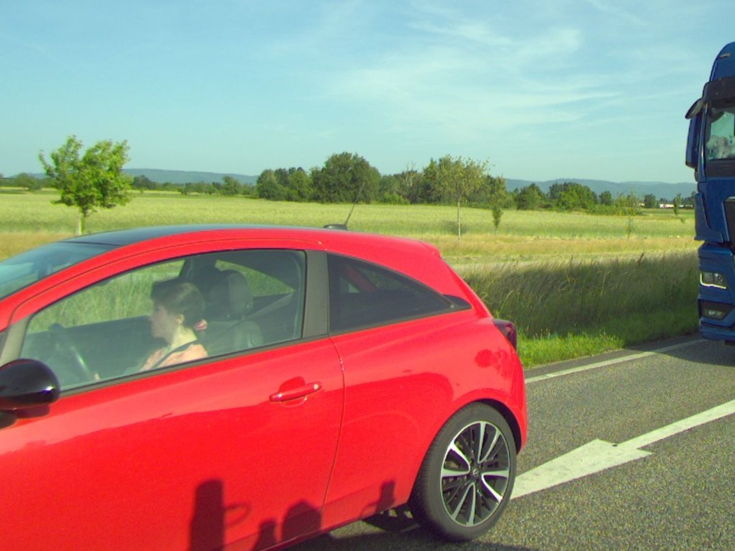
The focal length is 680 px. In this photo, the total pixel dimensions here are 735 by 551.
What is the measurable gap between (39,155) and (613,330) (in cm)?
2313

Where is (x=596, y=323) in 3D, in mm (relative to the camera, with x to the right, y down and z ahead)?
(3480, 709, 10000)

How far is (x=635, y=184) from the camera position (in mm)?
40822

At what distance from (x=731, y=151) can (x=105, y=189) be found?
77.0 feet

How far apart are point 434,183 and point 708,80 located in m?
25.6

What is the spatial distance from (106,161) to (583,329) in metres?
21.1

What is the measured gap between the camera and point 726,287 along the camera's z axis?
7.13 meters

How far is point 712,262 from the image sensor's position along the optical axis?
7266 mm

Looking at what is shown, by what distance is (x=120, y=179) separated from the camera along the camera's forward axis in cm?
2623

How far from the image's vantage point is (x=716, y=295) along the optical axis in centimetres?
721

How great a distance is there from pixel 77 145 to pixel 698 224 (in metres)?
24.9

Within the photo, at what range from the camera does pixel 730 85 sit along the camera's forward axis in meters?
7.11

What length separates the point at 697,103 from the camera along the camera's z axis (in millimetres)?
7052

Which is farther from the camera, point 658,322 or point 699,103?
point 658,322

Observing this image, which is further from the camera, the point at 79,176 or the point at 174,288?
the point at 79,176

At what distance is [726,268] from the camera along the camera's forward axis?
23.3 feet

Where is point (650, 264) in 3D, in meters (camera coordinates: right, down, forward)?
(8.42, -0.27, 19.29)

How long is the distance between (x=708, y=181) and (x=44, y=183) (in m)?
24.6

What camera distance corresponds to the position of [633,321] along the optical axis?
391 inches

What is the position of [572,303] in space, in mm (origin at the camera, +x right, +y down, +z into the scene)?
(3749, 506, 12079)

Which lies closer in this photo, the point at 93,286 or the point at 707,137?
the point at 93,286

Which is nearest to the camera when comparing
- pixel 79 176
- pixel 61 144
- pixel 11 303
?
pixel 11 303

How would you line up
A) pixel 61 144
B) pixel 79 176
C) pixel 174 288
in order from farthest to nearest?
pixel 61 144, pixel 79 176, pixel 174 288
